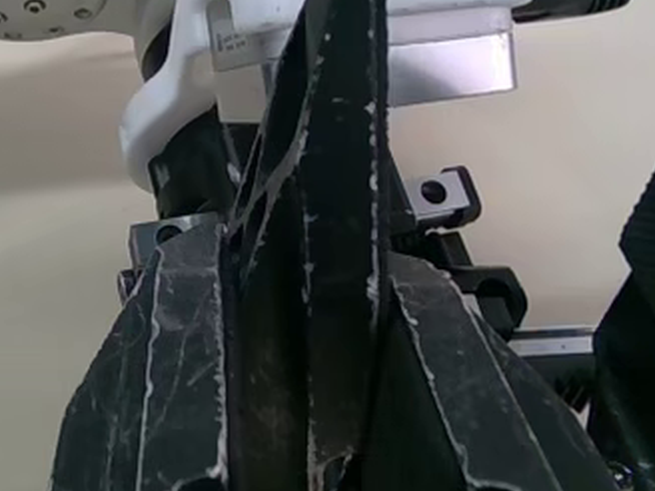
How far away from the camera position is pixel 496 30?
0.12 meters

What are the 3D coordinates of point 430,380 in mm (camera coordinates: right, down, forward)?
(8, 11, 68)

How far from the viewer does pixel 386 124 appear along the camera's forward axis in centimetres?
7.2

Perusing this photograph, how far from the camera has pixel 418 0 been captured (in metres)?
0.12

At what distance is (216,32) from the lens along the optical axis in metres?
0.13

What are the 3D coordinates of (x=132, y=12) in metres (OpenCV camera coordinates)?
(-0.051, -0.061, 0.197)

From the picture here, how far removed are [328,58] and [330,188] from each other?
0.038ft

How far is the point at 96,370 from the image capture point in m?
0.07

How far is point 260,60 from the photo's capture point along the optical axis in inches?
4.95

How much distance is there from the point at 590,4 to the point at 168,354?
0.339ft

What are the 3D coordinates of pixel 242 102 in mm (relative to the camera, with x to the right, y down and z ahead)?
(-15, -26, 139)

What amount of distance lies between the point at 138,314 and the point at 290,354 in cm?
1.6

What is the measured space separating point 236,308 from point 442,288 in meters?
0.02

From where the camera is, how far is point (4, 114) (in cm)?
24.7

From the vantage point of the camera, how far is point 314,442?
80mm

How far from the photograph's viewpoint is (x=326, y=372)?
0.08 m
